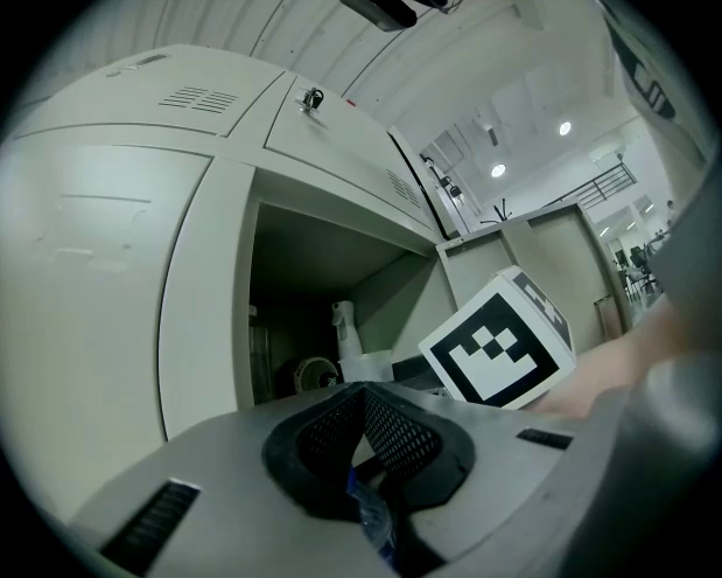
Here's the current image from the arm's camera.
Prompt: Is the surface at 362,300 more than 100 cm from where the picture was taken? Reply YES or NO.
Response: NO

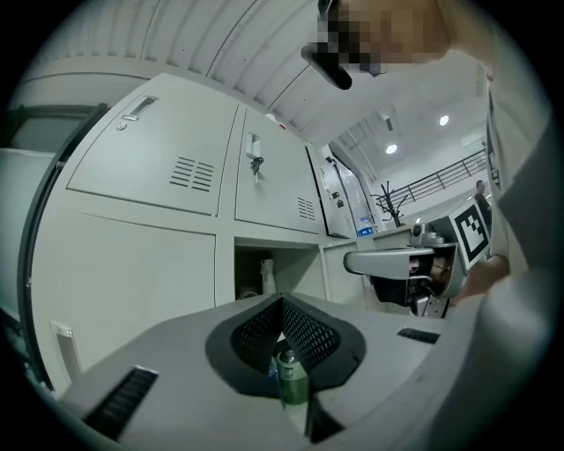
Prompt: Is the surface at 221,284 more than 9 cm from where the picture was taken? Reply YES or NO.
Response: YES

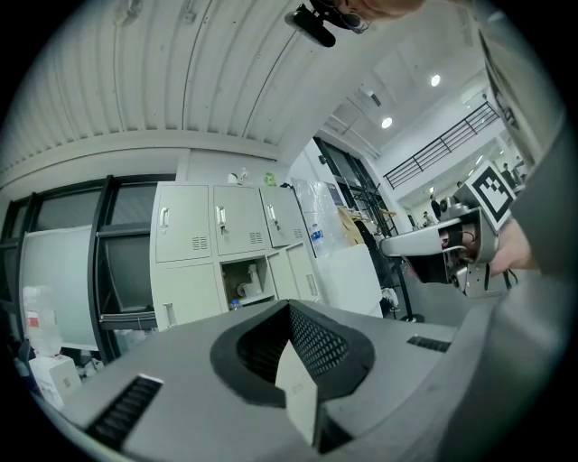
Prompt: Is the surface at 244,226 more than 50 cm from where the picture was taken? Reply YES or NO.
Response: YES

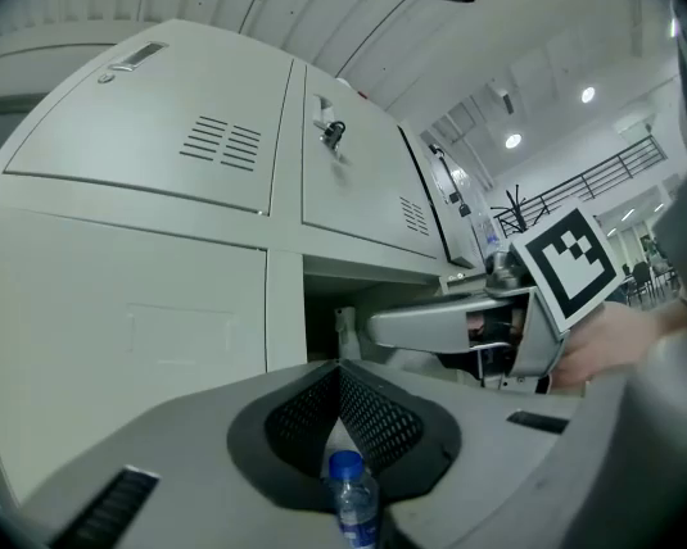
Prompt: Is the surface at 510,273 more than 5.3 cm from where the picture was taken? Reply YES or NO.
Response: YES

